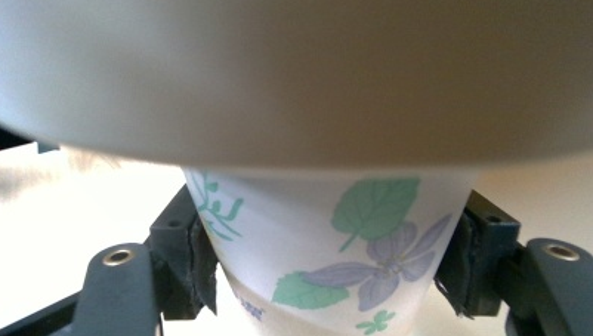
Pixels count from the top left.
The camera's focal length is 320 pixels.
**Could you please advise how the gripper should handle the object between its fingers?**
Hold it gently but securely by its sides, and keep it upright in case there is something inside.

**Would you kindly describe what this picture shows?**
A close-up from a gripper camera shows a white, cup-like object decorated with purple flowers and green leaves between two black gripper fingers, with a large, blurry pale surface across the top of the view.

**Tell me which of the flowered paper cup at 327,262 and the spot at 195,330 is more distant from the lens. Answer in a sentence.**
Depth comparison of the flowered paper cup at 327,262 and the spot at 195,330: the farther is the spot at 195,330.

